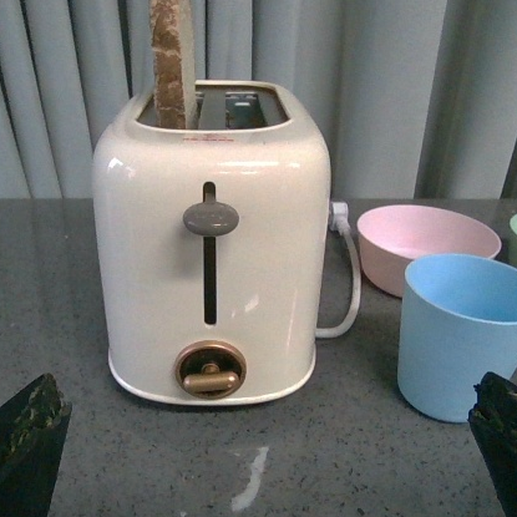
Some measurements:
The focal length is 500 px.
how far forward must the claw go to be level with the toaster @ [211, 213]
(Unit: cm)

about 11.8 cm

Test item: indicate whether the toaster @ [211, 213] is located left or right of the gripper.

left

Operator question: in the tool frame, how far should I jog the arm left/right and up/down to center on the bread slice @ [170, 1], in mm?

left: 34 mm, up: 64 mm

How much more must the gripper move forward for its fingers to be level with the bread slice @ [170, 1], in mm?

about 240 mm

